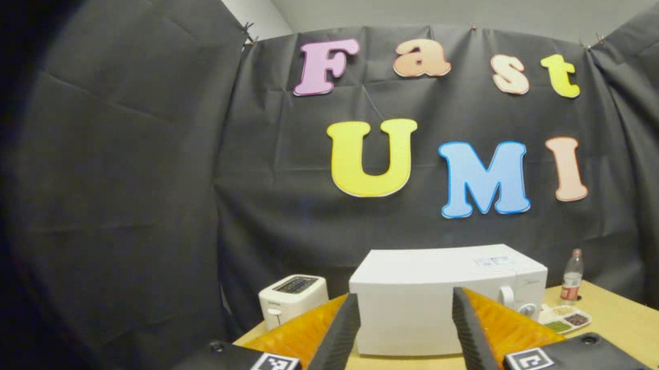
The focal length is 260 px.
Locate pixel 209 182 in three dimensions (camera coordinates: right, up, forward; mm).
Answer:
(-514, 8, 1009)

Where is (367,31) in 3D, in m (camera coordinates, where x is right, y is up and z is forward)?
(0.140, 0.898, 1.108)

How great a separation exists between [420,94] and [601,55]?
122.1 cm

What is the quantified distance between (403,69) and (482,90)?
36.7cm

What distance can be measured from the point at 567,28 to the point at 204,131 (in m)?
3.04

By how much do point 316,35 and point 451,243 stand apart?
4.319 ft

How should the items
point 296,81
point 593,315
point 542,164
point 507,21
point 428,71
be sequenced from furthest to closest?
point 507,21 → point 296,81 → point 428,71 → point 542,164 → point 593,315

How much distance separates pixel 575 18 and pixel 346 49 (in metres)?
2.25

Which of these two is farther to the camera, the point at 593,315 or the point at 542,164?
the point at 542,164

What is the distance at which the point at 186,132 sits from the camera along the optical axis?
0.90 meters

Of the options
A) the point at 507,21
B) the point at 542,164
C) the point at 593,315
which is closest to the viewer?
the point at 593,315

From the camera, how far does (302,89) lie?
1.11m

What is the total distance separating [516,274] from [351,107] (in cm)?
90.9

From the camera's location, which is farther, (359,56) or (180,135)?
(359,56)

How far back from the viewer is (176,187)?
851mm

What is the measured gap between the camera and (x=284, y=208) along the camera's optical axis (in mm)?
992

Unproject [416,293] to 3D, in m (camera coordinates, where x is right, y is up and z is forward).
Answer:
(0.162, -0.255, 0.463)

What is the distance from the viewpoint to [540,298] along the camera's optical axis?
0.37 metres

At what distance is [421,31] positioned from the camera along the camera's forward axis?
3.350 ft

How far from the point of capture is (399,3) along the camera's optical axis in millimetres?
1926

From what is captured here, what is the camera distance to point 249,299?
40.26 inches

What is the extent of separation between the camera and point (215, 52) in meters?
1.01

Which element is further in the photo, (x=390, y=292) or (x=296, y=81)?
(x=296, y=81)
